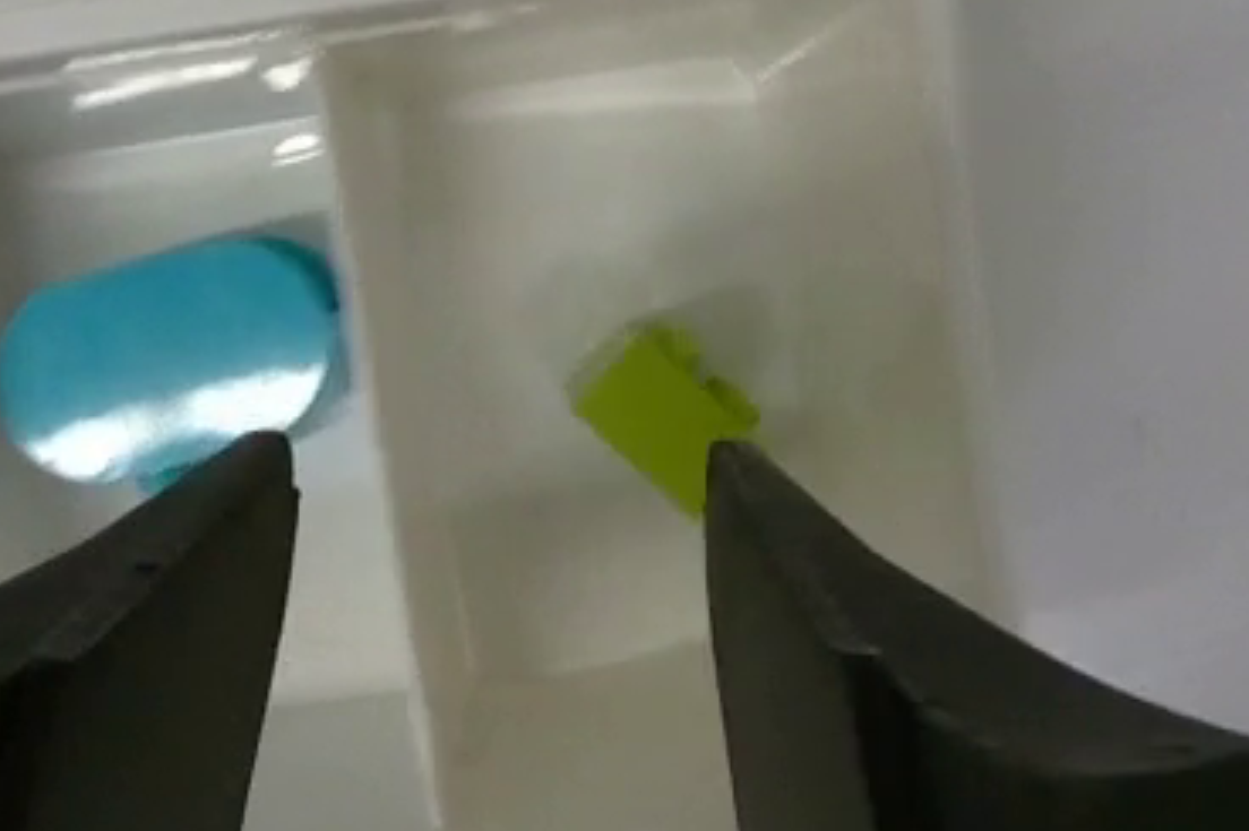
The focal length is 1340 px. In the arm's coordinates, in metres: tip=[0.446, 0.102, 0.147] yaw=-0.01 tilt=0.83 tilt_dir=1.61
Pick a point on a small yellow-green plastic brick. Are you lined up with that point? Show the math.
Small yellow-green plastic brick: at (646, 395)
Going straight down, the gripper lands at: (556, 366)
Gap right in the image ≈ 0.018 m
Gap up in the image ≈ -0.003 m
Image right, in the arm's axes = (cos(yaw), sin(yaw)) = (cos(-0.01), sin(-0.01)) = (1.000, -0.010)
Image up, in the arm's axes = (-sin(yaw), cos(yaw)) = (0.010, 1.000)
Move = gap right · image right + gap up · image up = 0.018 · (1.000, -0.010) + (-0.003) · (0.010, 1.000) = (0.018, -0.003) m
Goal = tip + move = (0.446, 0.102) + (0.018, -0.003) = (0.464, 0.099) m
Distance to move = √(0.018² + (-0.003)²) = 0.018 m
Lined up (within 0.02 m)? 0.018 < 0.02, so yes
